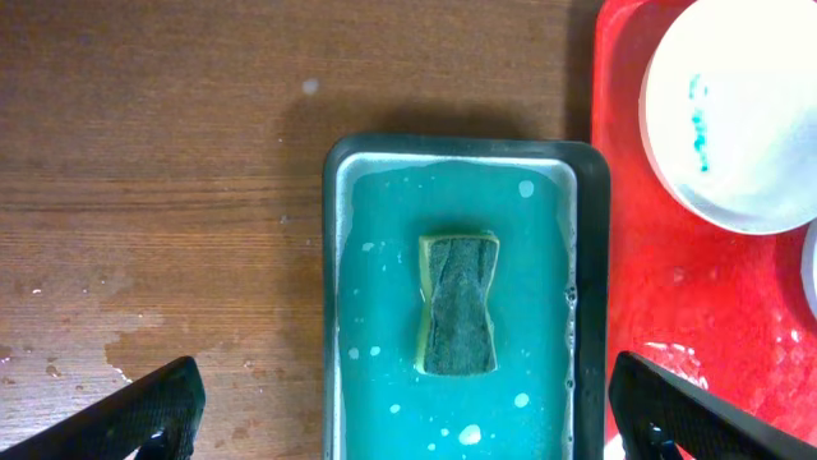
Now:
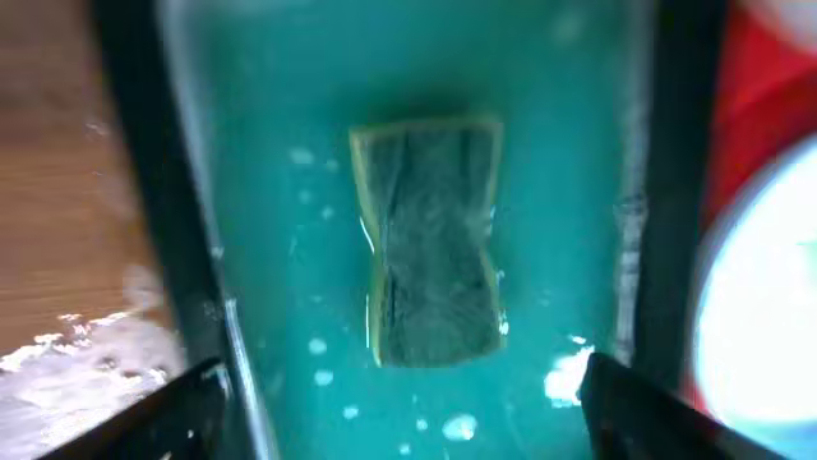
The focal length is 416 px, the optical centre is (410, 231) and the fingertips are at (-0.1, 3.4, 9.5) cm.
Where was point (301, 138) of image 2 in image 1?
[391, 238]
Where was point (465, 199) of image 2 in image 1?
[479, 278]
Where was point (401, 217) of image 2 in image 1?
[445, 284]
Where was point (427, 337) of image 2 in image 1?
[453, 355]
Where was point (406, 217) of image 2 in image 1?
[447, 284]
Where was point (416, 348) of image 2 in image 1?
[446, 362]
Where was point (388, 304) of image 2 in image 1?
[432, 334]
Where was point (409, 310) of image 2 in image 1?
[443, 338]
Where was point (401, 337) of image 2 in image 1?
[437, 355]
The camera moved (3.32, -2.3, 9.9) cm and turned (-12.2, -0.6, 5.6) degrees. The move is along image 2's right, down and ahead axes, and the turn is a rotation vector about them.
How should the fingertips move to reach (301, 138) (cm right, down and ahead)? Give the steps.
Match in image 1: (391, 238)
Lens distortion: small
Without the rotation = (391, 238) rotated by (12.2, 0.6, -5.6) degrees = (391, 150)
Parallax in x = 391 − 301 = 90 px
Pixels from centre = 391 − 410 = -19 px
Depth = (focal length × move right − pixels from centre × move ahead) ÷ parallax = (416 × 3.32 − (-19) × 9.9) ÷ 90 = (1381.12 − (-188.1)) ÷ 90 = 1569.22 ÷ 90 = 17.4 cm
Right of the camera = (x − centre x) × depth ÷ focal length = (301 − 410) × 17.4 ÷ 416 = -4.6 cm
Down from the camera = (y − centre y) × depth ÷ focal length = (138 − 231) × 17.4 ÷ 416 = -3.9 cm
Offset = (right, down, depth) − fingertips = (-4.6, -3.9, 17.4) − (-0.1, 3.4, 9.5) = (-4.5, -7.3, 7.9) cm
Is that point where the fingertips would close? no
